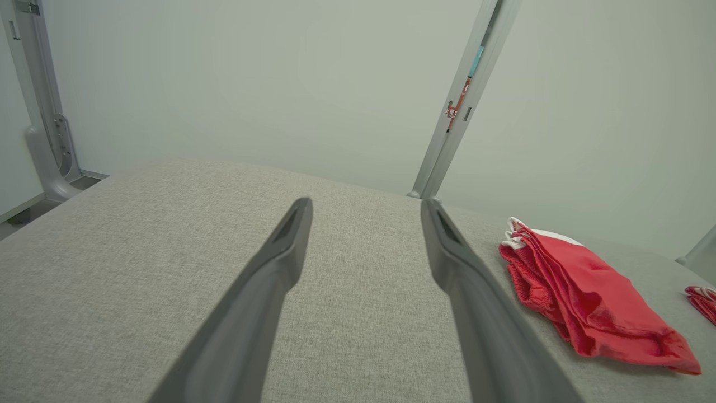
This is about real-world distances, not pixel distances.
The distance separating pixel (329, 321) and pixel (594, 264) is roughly 0.32 m.
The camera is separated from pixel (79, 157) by 0.75 m.
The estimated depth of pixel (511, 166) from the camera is 0.75 m.
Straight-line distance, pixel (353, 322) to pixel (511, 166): 0.70 m.
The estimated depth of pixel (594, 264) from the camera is 0.31 m.
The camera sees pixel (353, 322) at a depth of 0.23 m.
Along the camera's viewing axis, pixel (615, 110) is 0.67 m out.
